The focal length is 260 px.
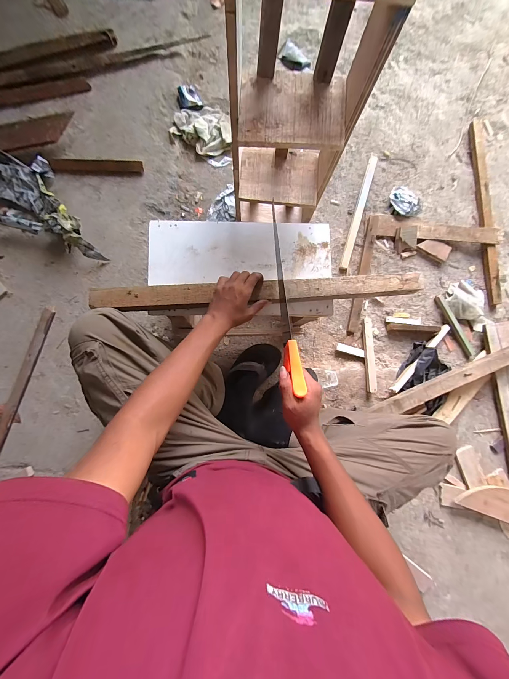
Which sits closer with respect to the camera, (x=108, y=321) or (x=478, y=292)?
(x=108, y=321)

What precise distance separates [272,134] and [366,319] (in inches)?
24.53

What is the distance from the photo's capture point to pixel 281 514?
29.6 centimetres

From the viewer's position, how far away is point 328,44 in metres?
0.449

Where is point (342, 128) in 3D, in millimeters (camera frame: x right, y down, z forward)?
(164, -392, 490)

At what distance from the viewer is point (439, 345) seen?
35.86 inches

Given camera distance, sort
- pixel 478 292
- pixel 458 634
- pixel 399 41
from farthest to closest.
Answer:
pixel 399 41
pixel 478 292
pixel 458 634

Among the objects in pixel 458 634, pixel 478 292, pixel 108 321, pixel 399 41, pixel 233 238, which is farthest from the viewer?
pixel 399 41

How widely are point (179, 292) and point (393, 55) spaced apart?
1278 mm

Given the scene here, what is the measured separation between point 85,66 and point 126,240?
24.32 inches

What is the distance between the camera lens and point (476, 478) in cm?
85.7

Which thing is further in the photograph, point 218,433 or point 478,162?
point 478,162

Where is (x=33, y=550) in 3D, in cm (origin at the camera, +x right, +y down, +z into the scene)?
(-15.0, 14.3, 17.9)

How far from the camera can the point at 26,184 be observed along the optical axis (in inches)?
31.63

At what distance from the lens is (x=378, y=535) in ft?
1.244

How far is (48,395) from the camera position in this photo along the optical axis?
779 mm

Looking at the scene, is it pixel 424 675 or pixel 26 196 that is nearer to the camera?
pixel 424 675

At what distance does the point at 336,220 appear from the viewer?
92.8cm

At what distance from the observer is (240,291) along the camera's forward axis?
0.518m

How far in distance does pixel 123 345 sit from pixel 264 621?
44.2 centimetres

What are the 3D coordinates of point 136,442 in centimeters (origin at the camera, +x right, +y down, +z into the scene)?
(-13.5, 11.8, 30.1)

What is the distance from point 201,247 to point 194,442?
1.396 ft

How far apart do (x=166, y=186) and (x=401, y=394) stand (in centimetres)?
101.2
